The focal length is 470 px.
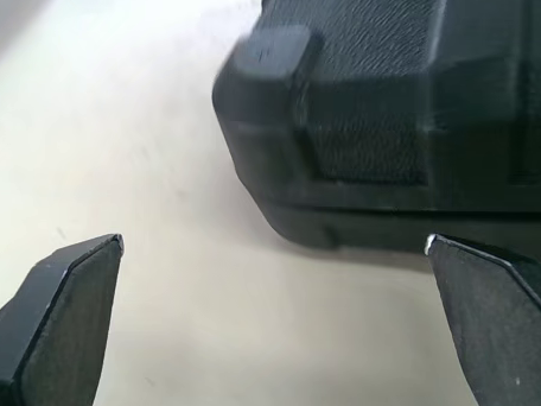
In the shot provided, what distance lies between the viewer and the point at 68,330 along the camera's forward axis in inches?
2.70

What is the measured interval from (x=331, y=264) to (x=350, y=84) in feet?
0.167

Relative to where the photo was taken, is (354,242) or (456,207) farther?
(354,242)

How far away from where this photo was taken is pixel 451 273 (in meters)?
0.094

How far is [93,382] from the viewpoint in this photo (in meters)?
0.080

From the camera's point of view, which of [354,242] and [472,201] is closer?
[472,201]

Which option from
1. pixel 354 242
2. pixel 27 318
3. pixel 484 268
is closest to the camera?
pixel 27 318

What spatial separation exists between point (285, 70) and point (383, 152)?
0.027m

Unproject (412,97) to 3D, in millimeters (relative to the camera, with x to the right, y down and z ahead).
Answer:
(27, -20, 91)

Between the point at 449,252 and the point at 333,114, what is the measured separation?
0.119ft

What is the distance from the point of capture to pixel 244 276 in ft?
0.431

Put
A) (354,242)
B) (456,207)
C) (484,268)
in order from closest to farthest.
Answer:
(484,268) → (456,207) → (354,242)

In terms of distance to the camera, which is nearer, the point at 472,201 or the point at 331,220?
the point at 472,201

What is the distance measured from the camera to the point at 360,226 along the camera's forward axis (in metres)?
0.122

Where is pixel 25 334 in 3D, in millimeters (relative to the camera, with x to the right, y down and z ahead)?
(-34, 18, 61)

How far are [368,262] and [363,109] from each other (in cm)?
4.6

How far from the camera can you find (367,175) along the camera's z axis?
0.353 ft

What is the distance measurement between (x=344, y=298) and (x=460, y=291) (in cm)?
3.5

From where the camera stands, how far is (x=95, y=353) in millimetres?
82

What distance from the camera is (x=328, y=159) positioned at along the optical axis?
108 millimetres

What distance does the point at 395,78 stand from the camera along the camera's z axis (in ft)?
0.303

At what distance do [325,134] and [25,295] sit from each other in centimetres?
6.6

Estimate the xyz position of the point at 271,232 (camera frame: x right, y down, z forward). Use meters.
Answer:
(0.000, 0.009, 0.140)
